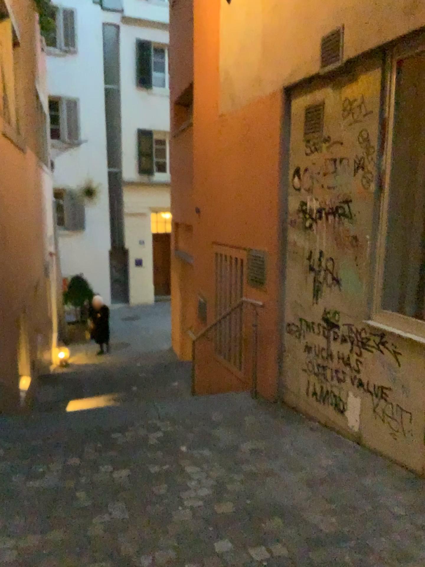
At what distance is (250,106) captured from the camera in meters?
4.24

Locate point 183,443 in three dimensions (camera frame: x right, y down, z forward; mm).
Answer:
(-191, 1133, 3229)

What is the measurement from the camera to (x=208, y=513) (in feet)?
7.72

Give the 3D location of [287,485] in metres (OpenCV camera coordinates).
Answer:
(0.42, 1.15, 2.62)

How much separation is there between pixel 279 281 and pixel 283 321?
0.34 m

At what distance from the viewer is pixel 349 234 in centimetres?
314

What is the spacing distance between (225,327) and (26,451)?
7.36 feet

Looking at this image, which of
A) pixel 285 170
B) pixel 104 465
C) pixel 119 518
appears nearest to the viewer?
pixel 119 518

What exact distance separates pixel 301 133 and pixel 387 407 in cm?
207

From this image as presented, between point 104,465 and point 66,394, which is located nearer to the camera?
point 104,465

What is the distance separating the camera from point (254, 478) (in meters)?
2.70

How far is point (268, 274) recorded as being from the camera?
4109 mm

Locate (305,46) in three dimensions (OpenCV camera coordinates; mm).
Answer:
(678, -1665, 3408)

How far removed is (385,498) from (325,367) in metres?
1.15

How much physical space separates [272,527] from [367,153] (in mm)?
2188

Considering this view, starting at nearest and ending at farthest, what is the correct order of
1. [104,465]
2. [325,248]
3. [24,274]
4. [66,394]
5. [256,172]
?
[104,465] → [325,248] → [256,172] → [66,394] → [24,274]

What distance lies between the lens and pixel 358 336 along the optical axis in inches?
122

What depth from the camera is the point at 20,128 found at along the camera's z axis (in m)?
4.71

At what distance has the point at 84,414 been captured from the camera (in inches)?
153

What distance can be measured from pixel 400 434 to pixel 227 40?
3821 millimetres

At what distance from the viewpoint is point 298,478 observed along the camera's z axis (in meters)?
2.69

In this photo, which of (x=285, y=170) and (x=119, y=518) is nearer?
(x=119, y=518)
